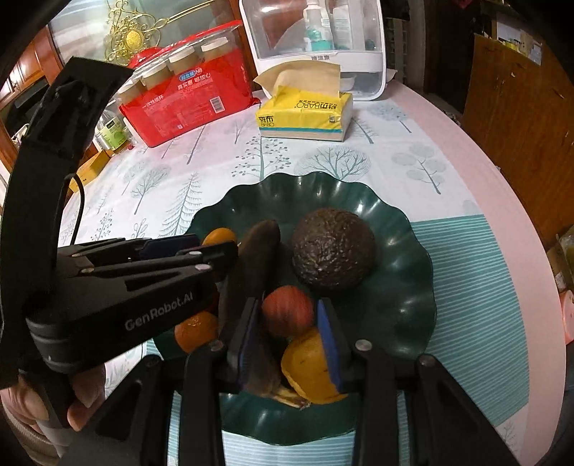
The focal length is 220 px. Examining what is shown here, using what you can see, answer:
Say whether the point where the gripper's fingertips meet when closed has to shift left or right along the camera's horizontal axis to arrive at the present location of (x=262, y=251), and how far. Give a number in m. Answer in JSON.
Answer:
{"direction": "left", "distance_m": 0.021}

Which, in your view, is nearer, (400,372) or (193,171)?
(400,372)

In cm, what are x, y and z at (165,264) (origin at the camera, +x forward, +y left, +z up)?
(9.2, 5.8, -0.8)

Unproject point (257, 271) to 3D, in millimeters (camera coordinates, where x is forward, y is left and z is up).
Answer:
(160, 23, -19)

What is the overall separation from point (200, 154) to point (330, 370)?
38.0cm

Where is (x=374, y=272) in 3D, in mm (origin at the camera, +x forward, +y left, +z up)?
(169, -71, -22)

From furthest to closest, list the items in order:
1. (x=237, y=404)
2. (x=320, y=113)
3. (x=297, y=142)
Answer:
1. (x=297, y=142)
2. (x=320, y=113)
3. (x=237, y=404)

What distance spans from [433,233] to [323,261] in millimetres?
139

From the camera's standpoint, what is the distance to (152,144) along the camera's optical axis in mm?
416

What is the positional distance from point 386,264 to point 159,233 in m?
0.270

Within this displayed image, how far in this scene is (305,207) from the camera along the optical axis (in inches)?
8.49

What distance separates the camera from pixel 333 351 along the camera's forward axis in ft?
0.257

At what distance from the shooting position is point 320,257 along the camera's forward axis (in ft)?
0.436

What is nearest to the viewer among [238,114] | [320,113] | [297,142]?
[320,113]

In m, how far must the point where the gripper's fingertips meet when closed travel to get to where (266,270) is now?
0.045

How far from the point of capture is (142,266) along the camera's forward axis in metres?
0.083

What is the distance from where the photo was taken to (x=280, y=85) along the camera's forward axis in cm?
25.5

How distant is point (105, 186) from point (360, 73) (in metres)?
0.632

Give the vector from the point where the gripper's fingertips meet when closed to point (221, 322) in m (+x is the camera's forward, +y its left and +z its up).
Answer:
(0.013, 0.048, -0.016)

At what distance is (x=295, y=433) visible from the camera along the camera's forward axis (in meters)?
0.105

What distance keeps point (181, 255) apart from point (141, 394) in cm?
8.0

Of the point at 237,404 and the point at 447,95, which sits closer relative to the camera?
the point at 237,404

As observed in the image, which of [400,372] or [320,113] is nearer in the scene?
[400,372]

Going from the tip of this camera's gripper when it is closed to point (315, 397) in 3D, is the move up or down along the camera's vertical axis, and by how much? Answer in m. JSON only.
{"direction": "down", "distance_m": 0.048}

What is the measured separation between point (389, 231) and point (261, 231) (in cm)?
10.9

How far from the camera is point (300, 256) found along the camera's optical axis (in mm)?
142

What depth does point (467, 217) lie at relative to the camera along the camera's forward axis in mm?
186
